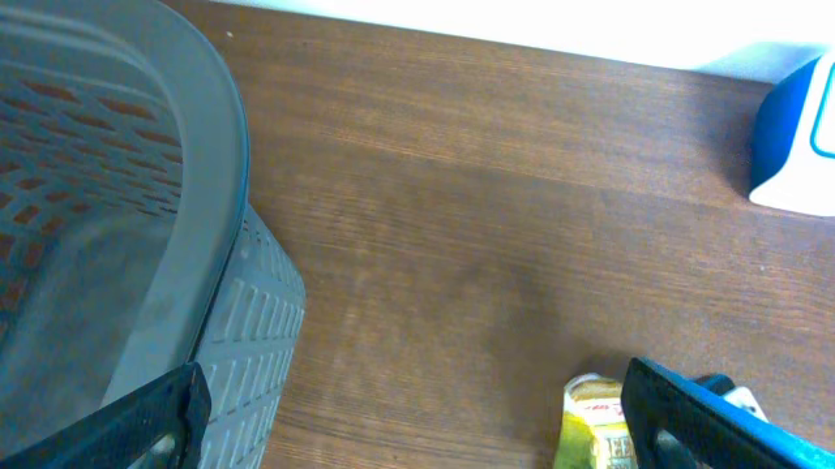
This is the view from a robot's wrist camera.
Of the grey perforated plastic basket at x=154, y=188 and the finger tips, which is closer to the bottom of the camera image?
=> the finger tips
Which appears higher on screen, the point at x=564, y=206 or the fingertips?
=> the point at x=564, y=206
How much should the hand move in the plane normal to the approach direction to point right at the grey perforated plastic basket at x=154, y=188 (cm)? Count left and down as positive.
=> (+20.1, +3.6)
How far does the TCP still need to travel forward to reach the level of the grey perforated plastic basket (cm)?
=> 23.2
